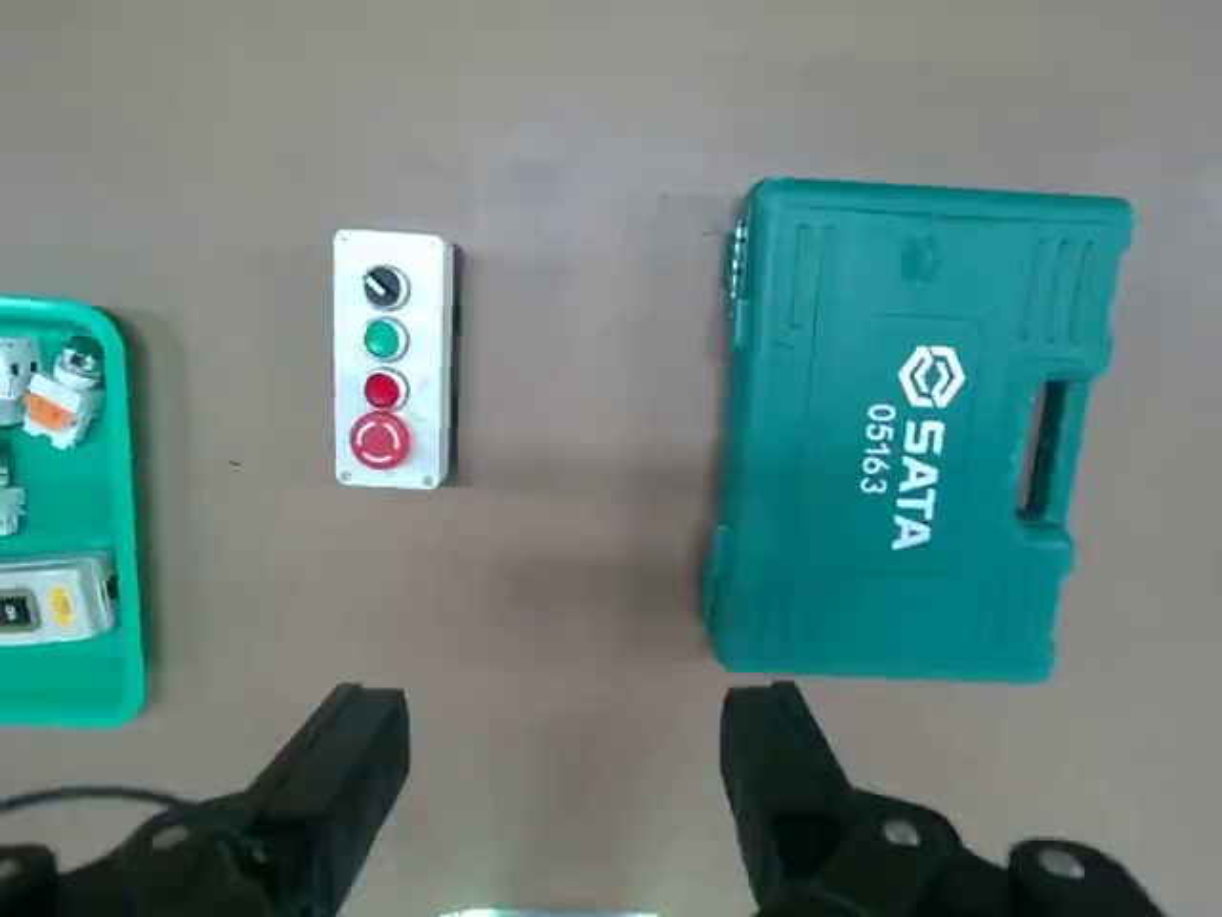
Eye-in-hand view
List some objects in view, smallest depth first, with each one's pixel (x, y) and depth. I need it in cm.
- white electrical component: [394, 293]; 47.1 cm
- teal plastic tool case: [913, 369]; 49.0 cm
- white electrical component: [69, 597]; 54.3 cm
- green plastic tray: [79, 499]; 57.0 cm
- teal plastic tool case: [71, 642]; 59.3 cm

